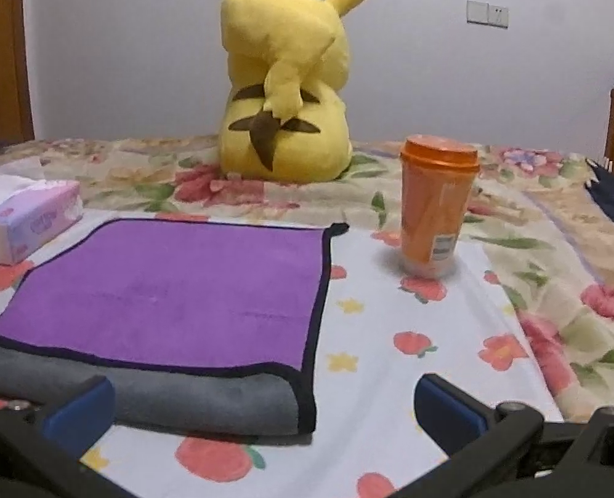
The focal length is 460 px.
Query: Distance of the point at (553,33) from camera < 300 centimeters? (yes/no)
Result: yes
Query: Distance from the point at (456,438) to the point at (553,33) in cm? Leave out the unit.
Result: 188.8
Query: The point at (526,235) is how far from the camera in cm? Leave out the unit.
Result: 61.4
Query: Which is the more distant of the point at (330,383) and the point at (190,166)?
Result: point at (190,166)
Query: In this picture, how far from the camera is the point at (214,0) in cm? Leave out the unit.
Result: 156.3
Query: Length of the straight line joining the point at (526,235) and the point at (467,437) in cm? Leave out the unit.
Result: 59.3
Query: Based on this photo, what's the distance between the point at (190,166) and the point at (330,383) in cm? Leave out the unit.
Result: 68.6
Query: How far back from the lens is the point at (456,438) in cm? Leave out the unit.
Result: 10.2
